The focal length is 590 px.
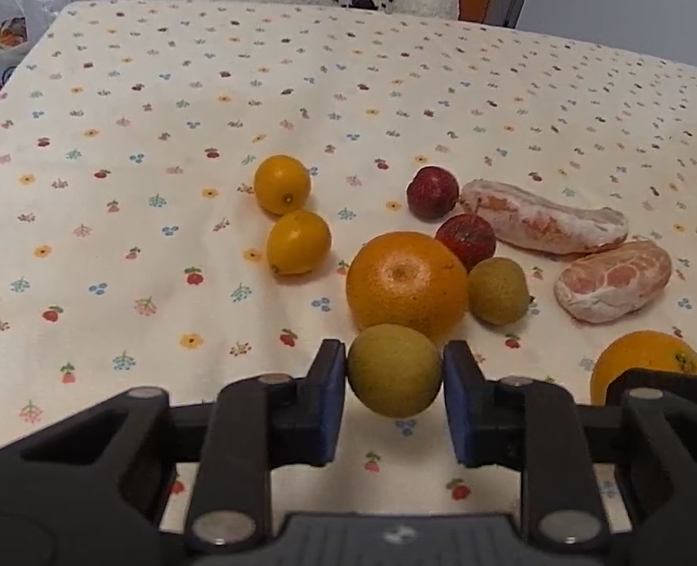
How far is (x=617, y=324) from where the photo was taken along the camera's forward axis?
0.243m

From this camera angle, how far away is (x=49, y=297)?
0.201 meters

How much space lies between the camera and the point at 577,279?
0.794 feet

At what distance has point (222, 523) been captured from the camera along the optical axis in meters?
0.065

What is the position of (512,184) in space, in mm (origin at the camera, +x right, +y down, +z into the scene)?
(88, -52, 306)

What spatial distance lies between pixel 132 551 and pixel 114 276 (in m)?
0.173

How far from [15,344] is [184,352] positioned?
2.43 inches

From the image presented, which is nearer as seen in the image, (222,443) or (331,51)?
(222,443)

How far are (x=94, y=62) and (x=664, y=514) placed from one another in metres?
0.371

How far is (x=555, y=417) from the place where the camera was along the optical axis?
91 mm

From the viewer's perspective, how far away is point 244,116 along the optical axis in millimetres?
311

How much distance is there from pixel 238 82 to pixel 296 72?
0.129 ft

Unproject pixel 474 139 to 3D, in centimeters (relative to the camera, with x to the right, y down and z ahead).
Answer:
(7.4, -8.4, 33.4)

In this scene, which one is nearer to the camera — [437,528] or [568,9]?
[437,528]

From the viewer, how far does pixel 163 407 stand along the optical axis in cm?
9.7

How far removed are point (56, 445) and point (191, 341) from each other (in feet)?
0.388

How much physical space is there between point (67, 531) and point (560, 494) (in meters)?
0.060

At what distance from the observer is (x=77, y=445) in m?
0.085

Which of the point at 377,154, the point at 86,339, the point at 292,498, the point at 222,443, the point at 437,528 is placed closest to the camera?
the point at 437,528

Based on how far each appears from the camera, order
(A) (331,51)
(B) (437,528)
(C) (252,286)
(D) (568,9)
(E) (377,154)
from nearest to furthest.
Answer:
(B) (437,528), (C) (252,286), (E) (377,154), (A) (331,51), (D) (568,9)

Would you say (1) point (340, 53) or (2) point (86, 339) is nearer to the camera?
(2) point (86, 339)

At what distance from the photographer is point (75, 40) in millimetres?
342

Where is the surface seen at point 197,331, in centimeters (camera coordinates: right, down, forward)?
(-5.3, 1.8, 20.4)
